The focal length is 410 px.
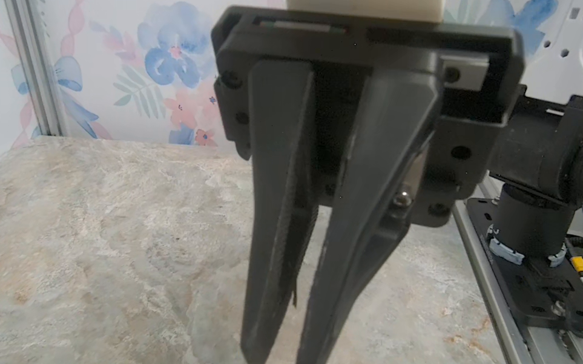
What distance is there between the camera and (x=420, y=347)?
0.325 meters

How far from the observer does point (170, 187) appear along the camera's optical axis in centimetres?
56.4

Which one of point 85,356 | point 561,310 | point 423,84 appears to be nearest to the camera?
point 423,84

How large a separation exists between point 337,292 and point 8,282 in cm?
41.4

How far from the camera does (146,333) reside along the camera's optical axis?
334 mm

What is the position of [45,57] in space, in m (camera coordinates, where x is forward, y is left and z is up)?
(0.752, 0.462, 0.217)

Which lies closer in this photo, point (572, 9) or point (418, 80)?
point (418, 80)

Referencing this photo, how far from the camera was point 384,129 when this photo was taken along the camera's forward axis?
11.1 cm

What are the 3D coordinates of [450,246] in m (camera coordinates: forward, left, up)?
(0.443, -0.171, -0.065)

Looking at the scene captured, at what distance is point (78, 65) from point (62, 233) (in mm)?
416

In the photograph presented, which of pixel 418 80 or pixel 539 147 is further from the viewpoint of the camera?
pixel 539 147

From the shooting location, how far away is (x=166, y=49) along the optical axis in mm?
720

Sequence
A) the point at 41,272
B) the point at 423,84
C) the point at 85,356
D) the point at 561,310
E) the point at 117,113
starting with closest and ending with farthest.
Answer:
the point at 423,84 < the point at 85,356 < the point at 561,310 < the point at 41,272 < the point at 117,113

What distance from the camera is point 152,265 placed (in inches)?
16.30

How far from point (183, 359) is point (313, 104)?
254 mm

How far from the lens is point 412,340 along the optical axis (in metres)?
0.331

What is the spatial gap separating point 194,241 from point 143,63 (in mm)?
420

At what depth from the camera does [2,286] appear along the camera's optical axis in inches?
15.17

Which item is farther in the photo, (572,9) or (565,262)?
(565,262)

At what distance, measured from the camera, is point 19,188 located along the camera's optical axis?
22.05 inches

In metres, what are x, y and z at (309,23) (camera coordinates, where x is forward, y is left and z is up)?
(0.134, -0.006, 0.048)

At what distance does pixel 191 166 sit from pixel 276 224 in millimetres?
537

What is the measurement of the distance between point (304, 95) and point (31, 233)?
1.531ft
